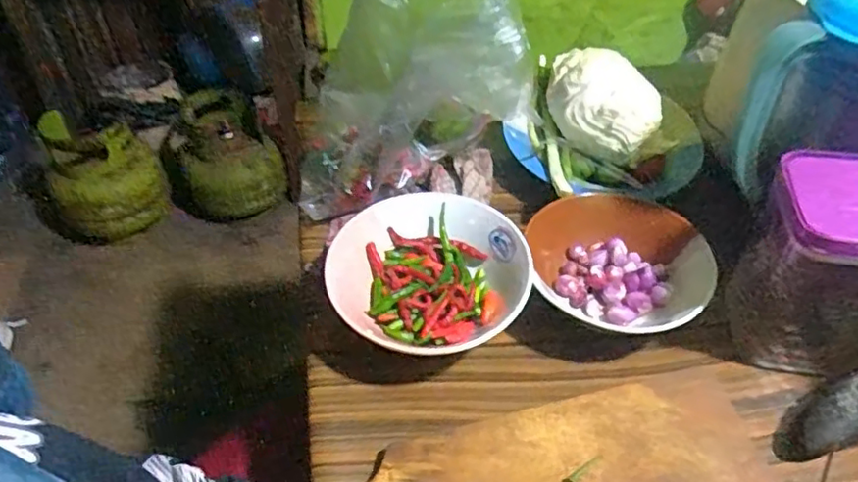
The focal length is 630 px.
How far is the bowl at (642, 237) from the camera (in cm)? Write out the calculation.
Edges: (533, 264), (716, 264)
Actual span ≈ 15.9 cm
Span in pixels = 716 - 533 = 183 px
Depth = focal length × actual span / span in pixels = 630 × 15.9 / 183 = 54.7 cm
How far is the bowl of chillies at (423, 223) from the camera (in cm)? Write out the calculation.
Edges: (322, 273), (534, 273)
Actual span ≈ 17.7 cm
Span in pixels = 534 - 322 = 212 px
Depth = focal length × actual span / span in pixels = 630 × 17.7 / 212 = 52.6 cm
